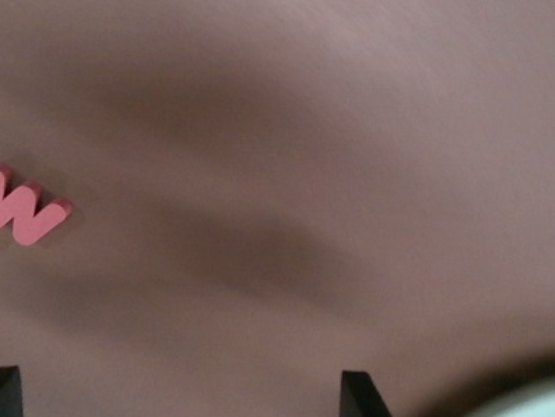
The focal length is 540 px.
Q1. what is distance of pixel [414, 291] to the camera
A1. The camera is 23.4 cm from pixel [414, 291].

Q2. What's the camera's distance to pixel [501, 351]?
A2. I'd say 24.4 cm.

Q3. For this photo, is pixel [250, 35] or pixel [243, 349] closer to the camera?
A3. I'd say pixel [250, 35].

